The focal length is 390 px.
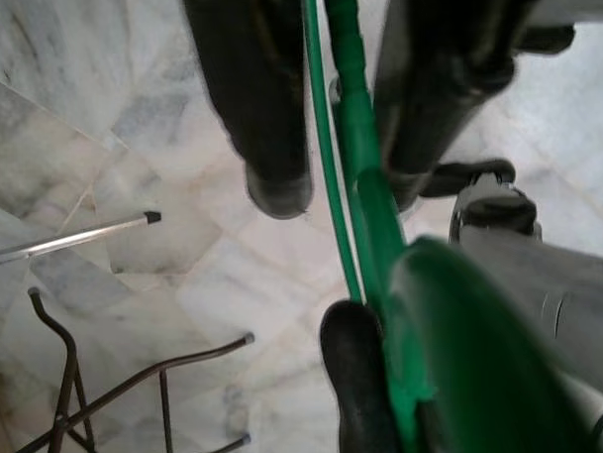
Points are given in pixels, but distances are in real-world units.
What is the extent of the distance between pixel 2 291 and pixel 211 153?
0.725 metres

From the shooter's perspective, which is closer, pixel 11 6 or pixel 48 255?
pixel 11 6

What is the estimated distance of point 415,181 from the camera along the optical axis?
0.096 metres

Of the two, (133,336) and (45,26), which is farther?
(133,336)

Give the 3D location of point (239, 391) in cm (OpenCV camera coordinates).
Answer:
(-17.5, 46.0, 107.7)

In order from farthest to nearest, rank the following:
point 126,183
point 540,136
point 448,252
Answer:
point 126,183, point 540,136, point 448,252

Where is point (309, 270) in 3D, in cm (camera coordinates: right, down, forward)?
(1.8, 10.0, 88.8)

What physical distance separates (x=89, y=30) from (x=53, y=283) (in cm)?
62.3

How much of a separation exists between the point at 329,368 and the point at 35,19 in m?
0.950

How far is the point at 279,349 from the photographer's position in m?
0.997

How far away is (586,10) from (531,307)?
21.6 centimetres

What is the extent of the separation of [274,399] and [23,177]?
84.2 cm

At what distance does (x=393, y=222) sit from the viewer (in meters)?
0.074

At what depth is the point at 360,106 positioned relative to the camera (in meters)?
0.078

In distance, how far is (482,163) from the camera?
2.394 feet

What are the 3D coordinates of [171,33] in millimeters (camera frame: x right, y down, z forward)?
(-242, -359, 728)

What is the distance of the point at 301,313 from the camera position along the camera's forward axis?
3.086ft

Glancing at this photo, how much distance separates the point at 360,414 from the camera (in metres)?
0.071

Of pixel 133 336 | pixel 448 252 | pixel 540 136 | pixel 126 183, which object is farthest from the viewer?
pixel 133 336

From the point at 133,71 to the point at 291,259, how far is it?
49.9 cm

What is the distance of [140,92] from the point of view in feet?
2.554

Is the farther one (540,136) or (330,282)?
(330,282)

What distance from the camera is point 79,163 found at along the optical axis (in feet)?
2.812
